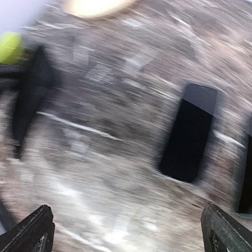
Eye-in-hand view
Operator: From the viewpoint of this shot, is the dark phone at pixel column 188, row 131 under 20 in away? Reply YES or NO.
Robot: YES
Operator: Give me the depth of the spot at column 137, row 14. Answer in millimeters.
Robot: 368 mm
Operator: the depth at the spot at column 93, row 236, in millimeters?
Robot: 231 mm
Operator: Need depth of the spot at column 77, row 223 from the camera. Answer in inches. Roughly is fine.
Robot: 10 in
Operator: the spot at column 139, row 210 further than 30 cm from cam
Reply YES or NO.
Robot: NO
